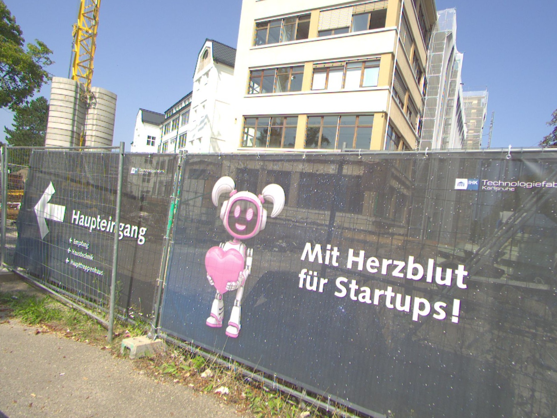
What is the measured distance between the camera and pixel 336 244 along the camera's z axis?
8.43ft

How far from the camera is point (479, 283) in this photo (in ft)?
6.51

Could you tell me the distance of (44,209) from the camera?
521 cm

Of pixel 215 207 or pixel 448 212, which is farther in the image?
pixel 215 207

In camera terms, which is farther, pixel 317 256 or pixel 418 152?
pixel 317 256

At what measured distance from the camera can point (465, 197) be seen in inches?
82.9

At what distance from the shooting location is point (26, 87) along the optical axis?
62.0 ft

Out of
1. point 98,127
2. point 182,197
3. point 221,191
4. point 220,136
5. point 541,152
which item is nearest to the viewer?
point 541,152

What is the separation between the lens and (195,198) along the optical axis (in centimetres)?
347

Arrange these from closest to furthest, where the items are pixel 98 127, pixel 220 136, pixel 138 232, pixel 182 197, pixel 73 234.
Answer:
pixel 182 197 → pixel 138 232 → pixel 73 234 → pixel 98 127 → pixel 220 136

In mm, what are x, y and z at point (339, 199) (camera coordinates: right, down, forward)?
(468, -72, 2600)

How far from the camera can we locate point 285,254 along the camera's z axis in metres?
2.79

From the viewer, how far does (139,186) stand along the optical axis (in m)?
3.99

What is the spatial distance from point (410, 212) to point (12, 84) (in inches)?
894

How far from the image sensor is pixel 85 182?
456 centimetres

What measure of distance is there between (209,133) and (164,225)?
38.0 meters

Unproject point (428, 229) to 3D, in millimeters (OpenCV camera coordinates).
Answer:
(984, 131, 2203)

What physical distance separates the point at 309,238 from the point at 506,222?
1327 millimetres

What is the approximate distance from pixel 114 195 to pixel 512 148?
13.0 feet

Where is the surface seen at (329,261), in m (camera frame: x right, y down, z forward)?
(0.39, 0.38, 2.59)

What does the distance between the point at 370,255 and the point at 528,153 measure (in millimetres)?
1122

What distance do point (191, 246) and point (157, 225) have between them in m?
0.55

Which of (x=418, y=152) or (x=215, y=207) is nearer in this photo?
(x=418, y=152)
